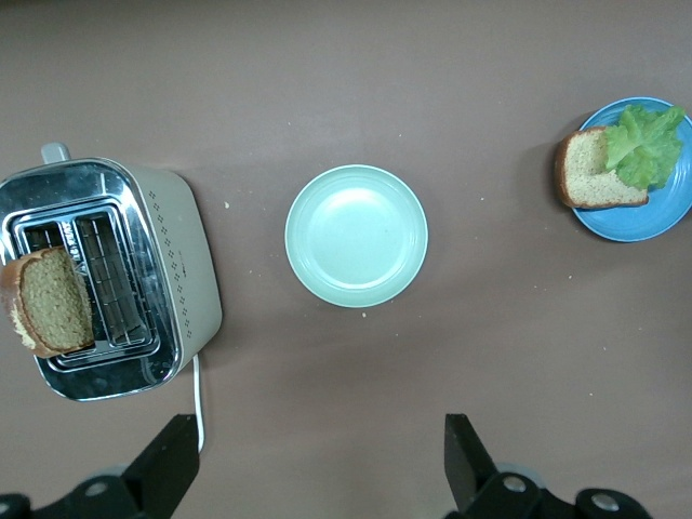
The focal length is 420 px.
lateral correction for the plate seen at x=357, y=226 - Right.
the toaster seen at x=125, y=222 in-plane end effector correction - Left: 214 millimetres; up: 82 millimetres.
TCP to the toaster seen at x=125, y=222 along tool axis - 260 millimetres.
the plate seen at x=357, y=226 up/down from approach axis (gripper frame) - Up: 77 millimetres.
